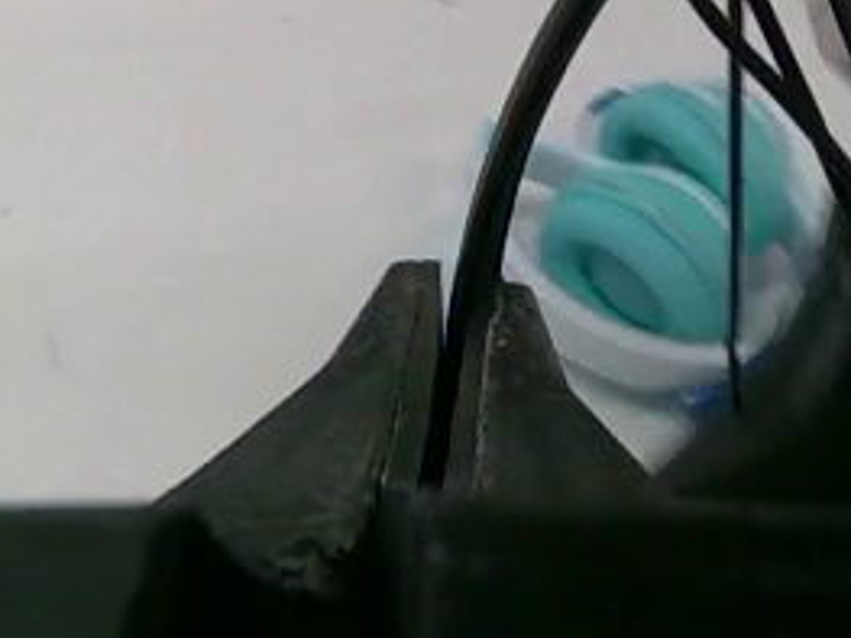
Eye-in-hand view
If only the right half of the picture were blacked out, would the round padded earcup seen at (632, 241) be mostly blacked out too? -> Yes.
Moving sideways, through which edge could the round padded earcup leave the frame only after the longer trip: left or right? -> Left.
